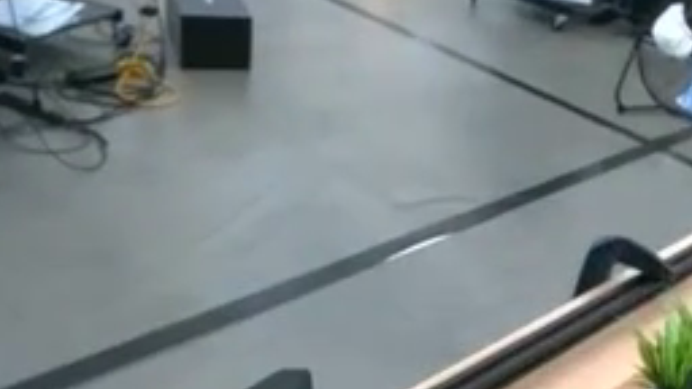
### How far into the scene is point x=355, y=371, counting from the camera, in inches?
82.1 inches

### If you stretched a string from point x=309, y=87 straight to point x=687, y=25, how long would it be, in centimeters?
191.6 centimeters

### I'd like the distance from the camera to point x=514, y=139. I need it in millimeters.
3395 millimeters

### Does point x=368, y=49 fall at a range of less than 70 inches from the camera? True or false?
false

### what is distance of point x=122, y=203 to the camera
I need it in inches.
105.6 inches

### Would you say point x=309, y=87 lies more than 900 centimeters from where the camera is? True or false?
false

